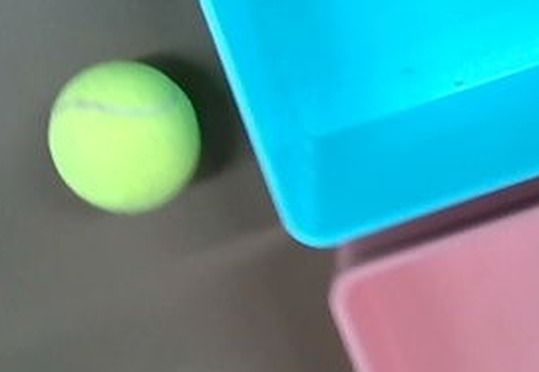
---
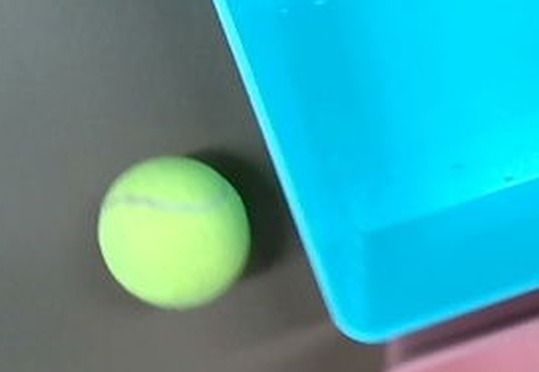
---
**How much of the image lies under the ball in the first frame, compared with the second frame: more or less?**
more

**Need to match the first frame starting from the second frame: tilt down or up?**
down

